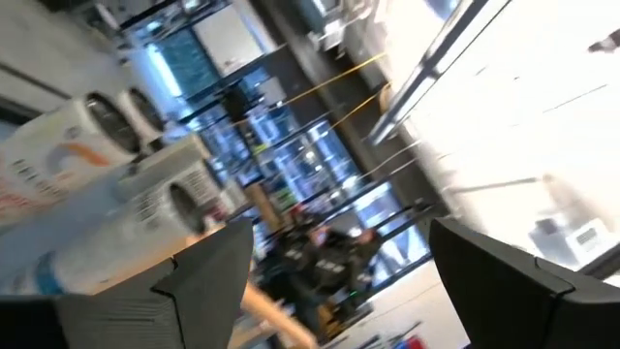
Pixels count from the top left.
(1) The point at (357, 118) or the point at (551, 134): which one is farther away from the camera?
Solution: the point at (357, 118)
(2) how far apart the point at (37, 325) and the point at (357, 118)
No need to be exact. Don't use digits.
Solution: fifteen feet
(3) Is it more than 34 feet from the camera to the point at (349, 114)?
Solution: no
(4) How far is the point at (267, 121) from me, looking through this camera? No need to be exact. Don't use digits.
Solution: fourteen feet
(5) Not the pixel distance, the real one: how far is the point at (110, 133) from the point at (267, 121)? No need to be exact. Don't use digits.
Solution: fourteen feet
(6) Which is closest to the camera between the point at (33, 192) and the point at (37, 325)?
Solution: the point at (37, 325)
(7) Checking: how far is the point at (33, 192) from the point at (551, 134)? No need to be exact. Don't use digits.
Solution: ten feet
(8) I need to know if the point at (110, 133) is closer than 1.8 feet to the camera.
Solution: yes
